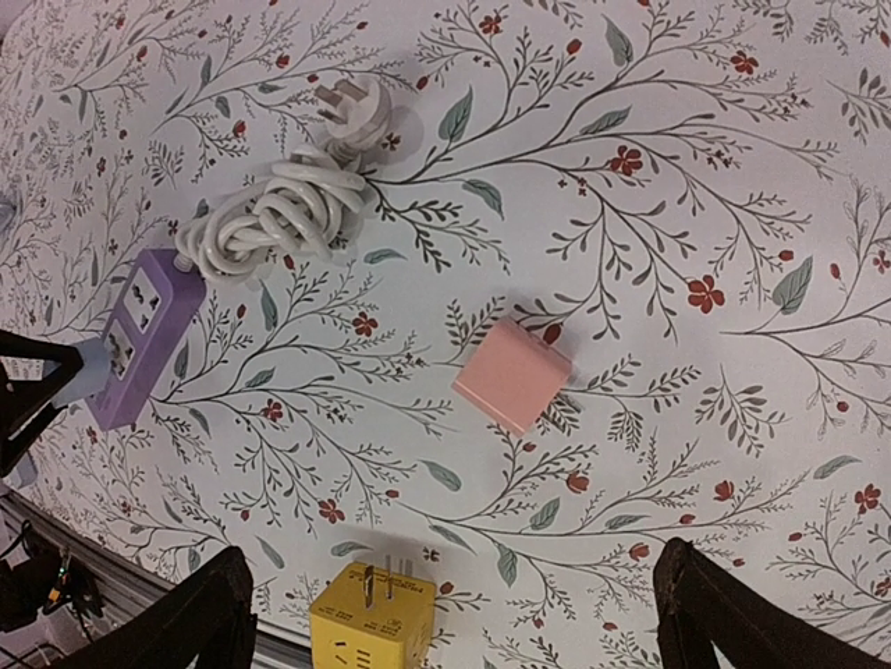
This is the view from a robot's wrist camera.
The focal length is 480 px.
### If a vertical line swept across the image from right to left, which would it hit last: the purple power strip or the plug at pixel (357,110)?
The purple power strip

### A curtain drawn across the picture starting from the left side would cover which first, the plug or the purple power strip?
The purple power strip

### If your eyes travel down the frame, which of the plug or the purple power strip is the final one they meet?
The purple power strip

